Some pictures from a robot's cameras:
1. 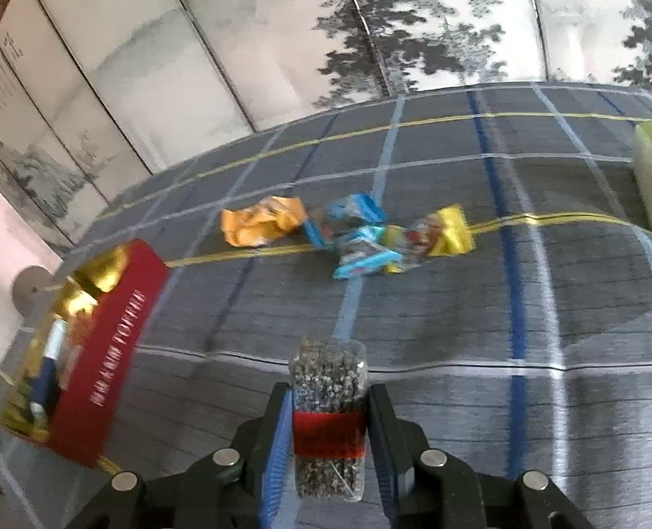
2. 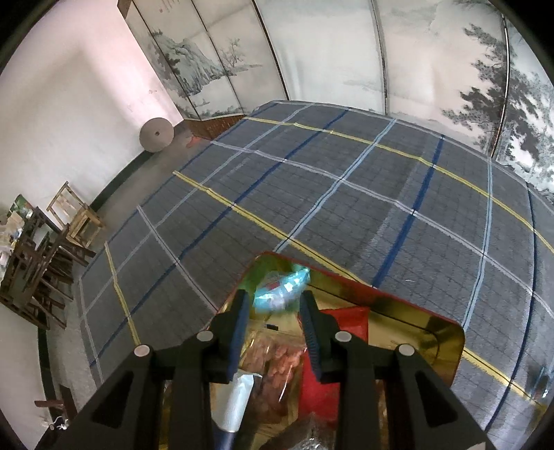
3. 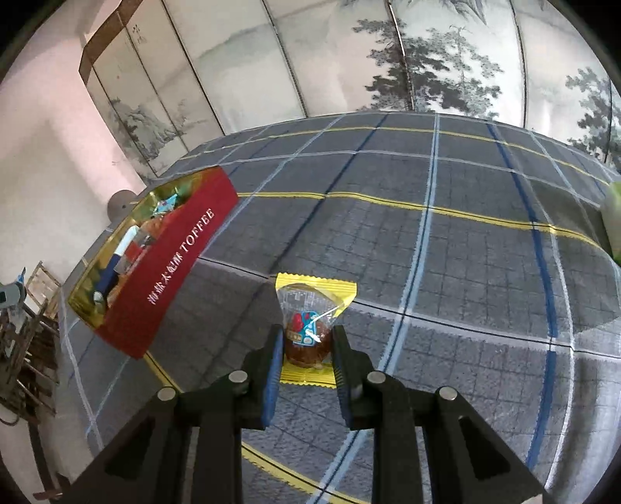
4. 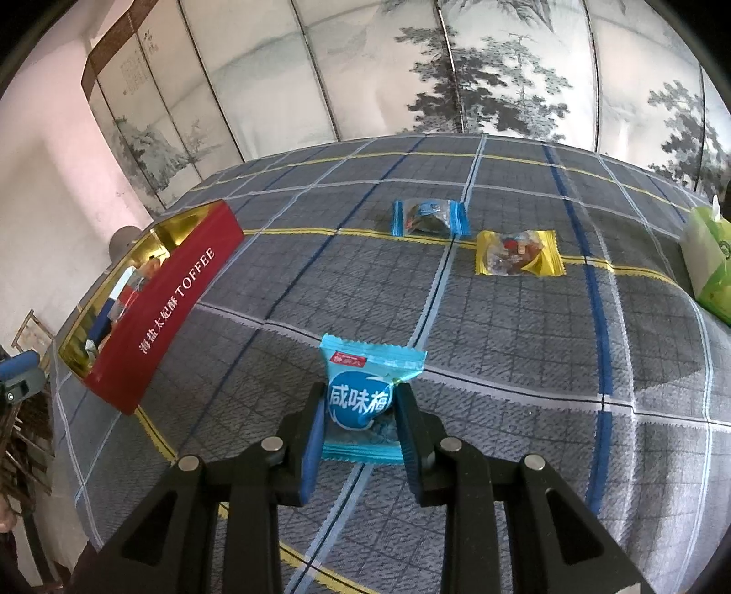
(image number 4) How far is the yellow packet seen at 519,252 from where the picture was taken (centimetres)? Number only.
15.0
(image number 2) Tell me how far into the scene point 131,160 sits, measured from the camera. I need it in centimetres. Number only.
222.3
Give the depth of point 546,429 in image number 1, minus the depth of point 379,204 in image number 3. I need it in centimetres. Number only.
-8.6
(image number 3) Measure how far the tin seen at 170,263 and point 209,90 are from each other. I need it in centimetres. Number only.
122.9
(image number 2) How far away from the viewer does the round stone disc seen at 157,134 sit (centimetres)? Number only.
215.0
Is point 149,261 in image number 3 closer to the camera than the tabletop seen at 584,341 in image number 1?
no
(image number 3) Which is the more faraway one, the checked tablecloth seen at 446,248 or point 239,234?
point 239,234
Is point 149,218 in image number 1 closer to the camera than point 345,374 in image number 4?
no
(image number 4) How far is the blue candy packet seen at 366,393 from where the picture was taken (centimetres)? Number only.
10.2
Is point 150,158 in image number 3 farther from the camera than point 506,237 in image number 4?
yes
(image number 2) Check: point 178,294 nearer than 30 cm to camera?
yes
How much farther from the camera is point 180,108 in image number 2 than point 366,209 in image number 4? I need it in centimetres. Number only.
133.9
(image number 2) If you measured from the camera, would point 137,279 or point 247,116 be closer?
point 137,279
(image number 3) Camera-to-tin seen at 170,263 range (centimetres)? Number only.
20.0
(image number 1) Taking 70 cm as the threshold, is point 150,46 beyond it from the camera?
yes
